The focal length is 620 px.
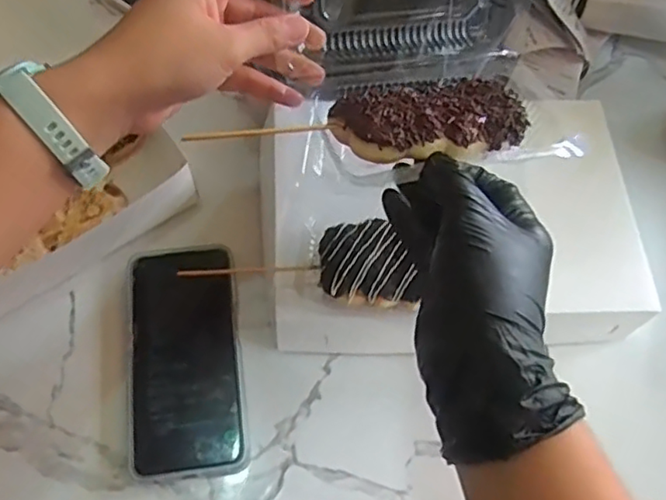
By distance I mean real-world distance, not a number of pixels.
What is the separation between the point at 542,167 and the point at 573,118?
0.07 meters

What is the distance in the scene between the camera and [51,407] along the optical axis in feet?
1.43

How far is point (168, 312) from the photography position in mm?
455

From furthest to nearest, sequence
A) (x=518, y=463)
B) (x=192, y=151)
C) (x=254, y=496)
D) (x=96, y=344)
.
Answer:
(x=192, y=151)
(x=96, y=344)
(x=254, y=496)
(x=518, y=463)

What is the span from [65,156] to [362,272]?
0.19 meters

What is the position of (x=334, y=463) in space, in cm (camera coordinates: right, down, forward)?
(0.1, 14.9, 43.0)

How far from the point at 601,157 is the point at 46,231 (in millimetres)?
425

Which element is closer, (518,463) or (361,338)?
(518,463)

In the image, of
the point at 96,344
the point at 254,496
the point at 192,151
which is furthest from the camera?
the point at 192,151

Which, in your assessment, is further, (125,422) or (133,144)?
(133,144)

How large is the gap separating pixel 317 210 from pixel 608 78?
0.35 meters

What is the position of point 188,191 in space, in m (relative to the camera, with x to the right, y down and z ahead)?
(-0.114, -0.046, 0.486)

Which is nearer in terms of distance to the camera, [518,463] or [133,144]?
[518,463]

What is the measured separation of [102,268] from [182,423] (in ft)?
0.46

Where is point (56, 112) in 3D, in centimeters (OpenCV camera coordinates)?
(-12.4, -6.1, 27.7)

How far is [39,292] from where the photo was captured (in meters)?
0.47

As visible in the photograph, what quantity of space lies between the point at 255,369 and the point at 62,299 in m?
0.16

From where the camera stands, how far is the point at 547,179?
46.0 centimetres

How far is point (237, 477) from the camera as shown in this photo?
1.375 feet

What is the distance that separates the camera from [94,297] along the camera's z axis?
47.3cm

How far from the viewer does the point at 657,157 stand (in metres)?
0.55

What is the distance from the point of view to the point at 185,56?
0.978 ft

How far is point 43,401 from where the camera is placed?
438mm
